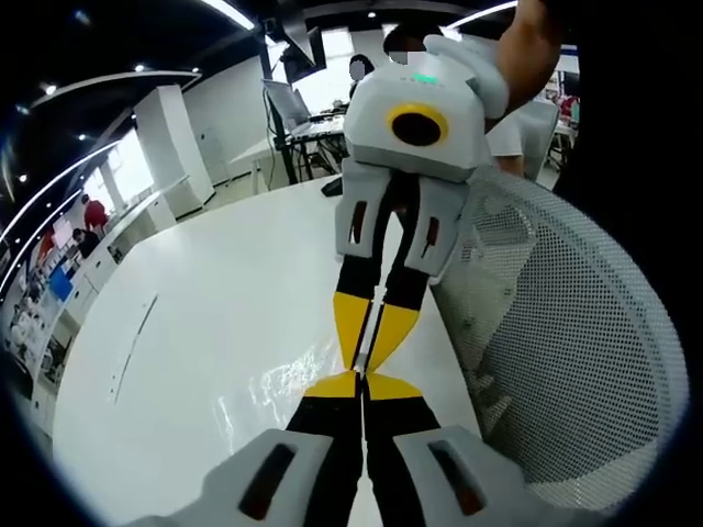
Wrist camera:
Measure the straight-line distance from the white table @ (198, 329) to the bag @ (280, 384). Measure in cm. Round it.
approx. 20 centimetres
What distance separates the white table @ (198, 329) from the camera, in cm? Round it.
approx. 31 centimetres
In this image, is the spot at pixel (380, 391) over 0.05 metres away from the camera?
yes
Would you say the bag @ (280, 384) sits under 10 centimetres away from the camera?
no
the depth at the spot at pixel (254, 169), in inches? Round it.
approx. 83 inches
